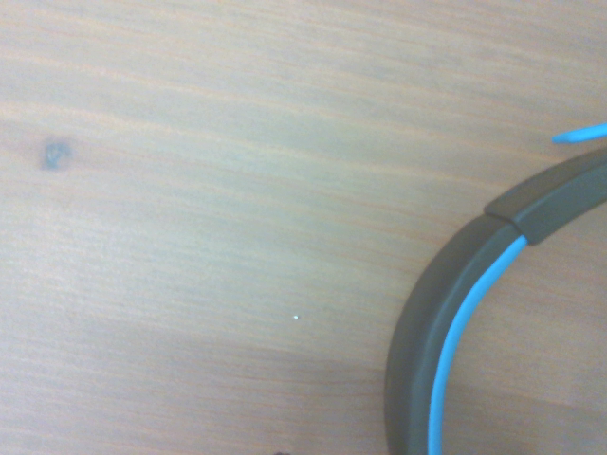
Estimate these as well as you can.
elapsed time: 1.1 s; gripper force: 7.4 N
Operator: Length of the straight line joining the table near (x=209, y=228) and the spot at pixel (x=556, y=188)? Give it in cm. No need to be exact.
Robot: 9 cm
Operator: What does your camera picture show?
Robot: It shows a curved dark band with a bright blue inner edge, partly in view on a light wooden surface.
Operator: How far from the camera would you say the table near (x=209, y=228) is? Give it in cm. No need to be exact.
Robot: 15 cm
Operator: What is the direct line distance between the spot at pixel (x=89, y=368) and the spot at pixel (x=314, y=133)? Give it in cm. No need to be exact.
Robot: 9 cm
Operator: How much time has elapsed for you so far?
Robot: 1.1 seconds have elapsed.
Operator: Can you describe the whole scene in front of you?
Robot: A pale wooden surface with visible grain fills the view, with a dark knot towards the left. On the right is part of a curved, dark grey or brown band lined with bright blue, and a thin blue tip pokes in from the right edge above it.
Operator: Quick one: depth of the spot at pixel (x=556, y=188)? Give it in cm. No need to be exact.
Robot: 13 cm
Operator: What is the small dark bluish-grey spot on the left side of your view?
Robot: It looks like a knot in the wood.
